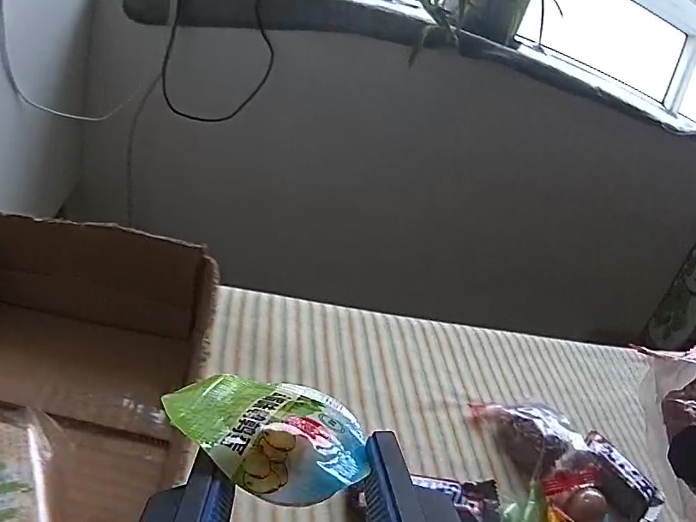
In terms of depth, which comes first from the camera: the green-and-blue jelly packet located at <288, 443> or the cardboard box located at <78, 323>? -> green-and-blue jelly packet
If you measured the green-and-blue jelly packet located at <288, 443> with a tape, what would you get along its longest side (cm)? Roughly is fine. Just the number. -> 4
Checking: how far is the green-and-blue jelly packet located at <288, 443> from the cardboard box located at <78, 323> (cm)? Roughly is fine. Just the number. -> 24
